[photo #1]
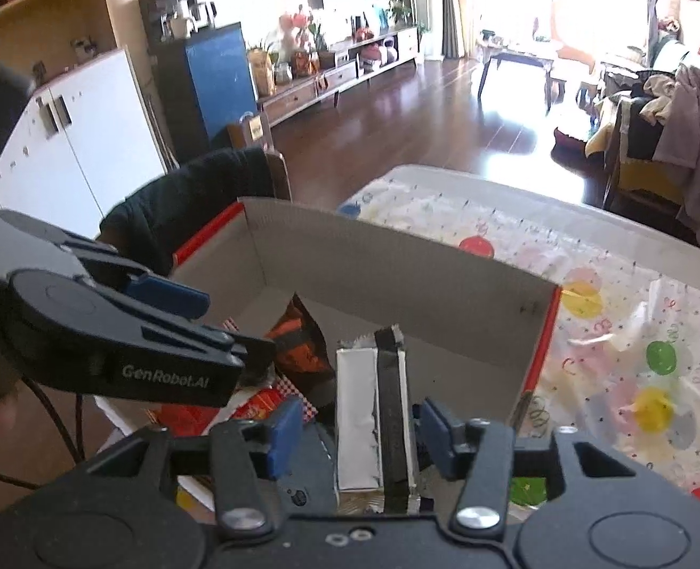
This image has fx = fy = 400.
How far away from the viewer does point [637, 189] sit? 148.3 centimetres
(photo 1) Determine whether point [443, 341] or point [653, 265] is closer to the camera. point [443, 341]
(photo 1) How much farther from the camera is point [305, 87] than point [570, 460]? 239.7 centimetres
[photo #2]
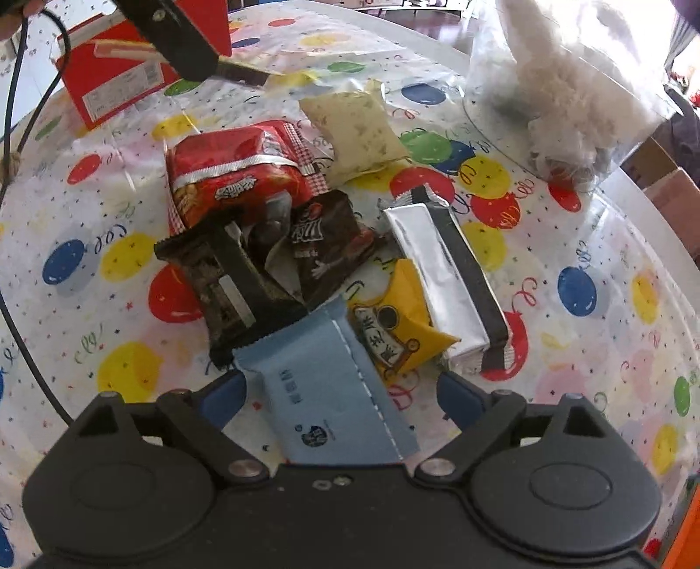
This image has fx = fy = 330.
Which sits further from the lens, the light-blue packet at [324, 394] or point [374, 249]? point [374, 249]
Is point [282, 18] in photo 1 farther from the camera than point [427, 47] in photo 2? yes
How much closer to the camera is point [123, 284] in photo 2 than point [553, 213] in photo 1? 29.0 centimetres
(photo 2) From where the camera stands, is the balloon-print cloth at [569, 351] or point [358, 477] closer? point [358, 477]
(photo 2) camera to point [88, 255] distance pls 18.1 centimetres
